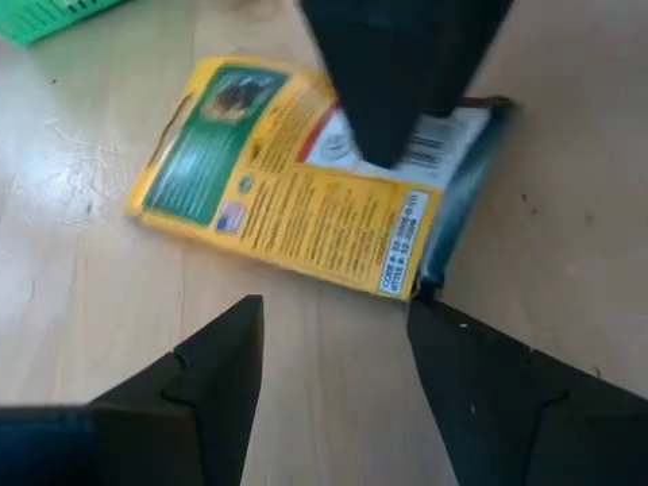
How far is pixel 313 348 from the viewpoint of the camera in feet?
0.340

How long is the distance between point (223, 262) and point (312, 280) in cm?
2.7

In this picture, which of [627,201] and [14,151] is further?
[14,151]

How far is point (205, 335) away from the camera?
0.079 m

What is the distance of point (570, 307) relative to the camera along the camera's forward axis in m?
0.093

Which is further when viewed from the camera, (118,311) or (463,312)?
(118,311)

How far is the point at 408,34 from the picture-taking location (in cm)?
8.2

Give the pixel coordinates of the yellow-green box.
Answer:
(304, 189)

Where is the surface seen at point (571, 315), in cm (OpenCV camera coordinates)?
(5.1, 1.5, 9.2)

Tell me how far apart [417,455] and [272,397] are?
1.34 inches

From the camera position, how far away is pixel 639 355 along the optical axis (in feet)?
0.282

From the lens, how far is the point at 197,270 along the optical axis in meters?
0.121

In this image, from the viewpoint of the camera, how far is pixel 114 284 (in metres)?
0.128

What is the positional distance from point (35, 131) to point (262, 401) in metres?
0.163

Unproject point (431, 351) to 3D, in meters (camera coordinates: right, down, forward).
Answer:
(0.023, 0.023, 0.094)

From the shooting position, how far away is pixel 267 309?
0.111 meters

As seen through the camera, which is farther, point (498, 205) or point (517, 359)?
point (498, 205)

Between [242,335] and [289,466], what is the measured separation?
37mm
